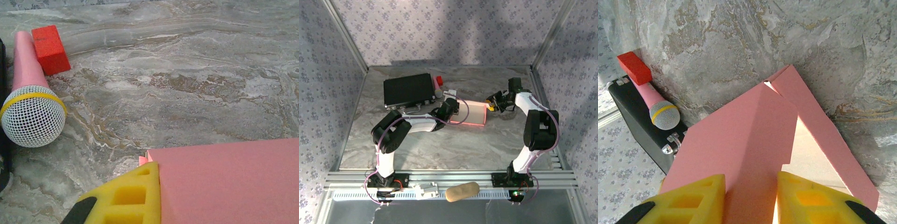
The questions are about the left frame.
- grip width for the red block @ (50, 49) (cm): 3
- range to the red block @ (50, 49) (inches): 9
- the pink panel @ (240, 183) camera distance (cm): 7
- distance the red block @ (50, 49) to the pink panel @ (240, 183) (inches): 10
